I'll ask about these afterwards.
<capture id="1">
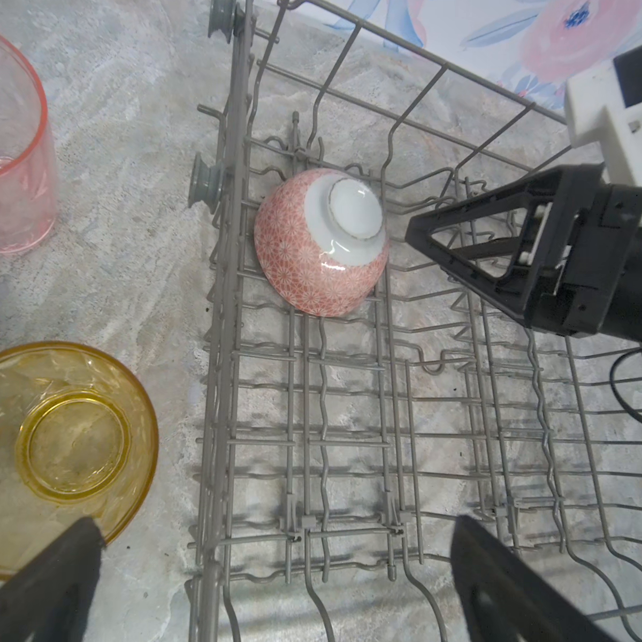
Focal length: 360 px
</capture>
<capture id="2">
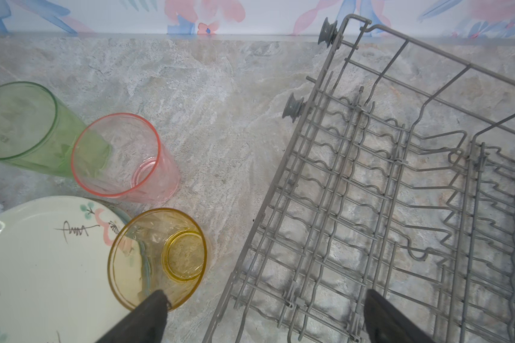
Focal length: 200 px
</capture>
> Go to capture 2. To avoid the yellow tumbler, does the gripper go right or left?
Right.
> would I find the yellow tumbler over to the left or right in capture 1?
Left.
